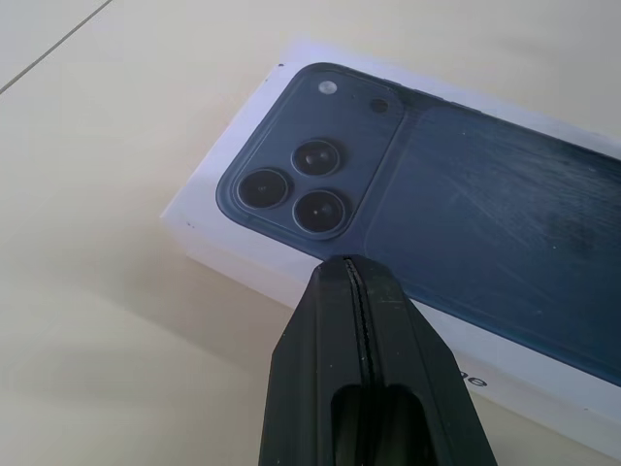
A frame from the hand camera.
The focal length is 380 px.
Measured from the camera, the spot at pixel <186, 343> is 119 millimeters away.
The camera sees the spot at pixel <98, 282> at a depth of 128 millimeters.
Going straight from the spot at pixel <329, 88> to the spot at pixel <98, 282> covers 103 millimeters.
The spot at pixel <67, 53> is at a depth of 187 millimeters.
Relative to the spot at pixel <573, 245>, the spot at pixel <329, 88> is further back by 25 millimeters.
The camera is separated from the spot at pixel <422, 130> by 127 millimeters.
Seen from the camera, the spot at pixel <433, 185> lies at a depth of 117 millimeters.
